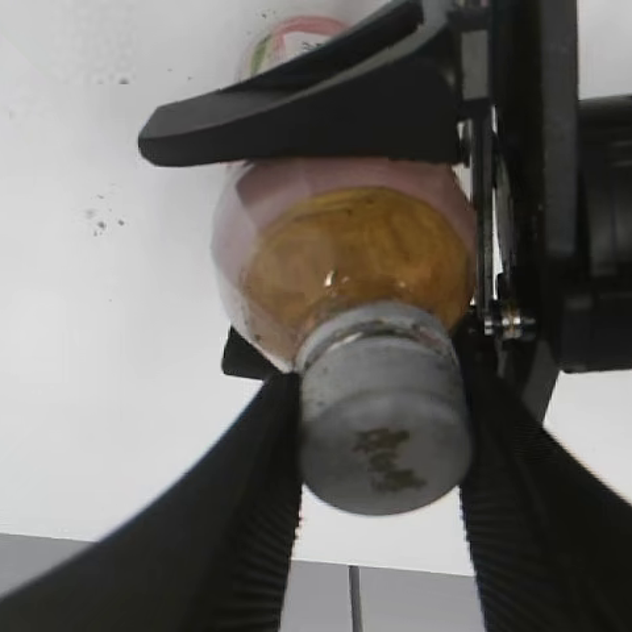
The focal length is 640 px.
which is deeper the bottle at (x=356, y=257) or the grey ribbed cap at (x=383, y=423)
Use a full sentence.
Depth comparison of the bottle at (x=356, y=257) and the grey ribbed cap at (x=383, y=423): the farther is the bottle.
the grey ribbed cap at (x=383, y=423) broader than 0.042 m
no
How far is the bottle at (x=356, y=257) to the grey ribbed cap at (x=383, y=423)? (Unit: metres) Round it. Use a full sentence.
The distance from the bottle at (x=356, y=257) to the grey ribbed cap at (x=383, y=423) is 0.04 m.
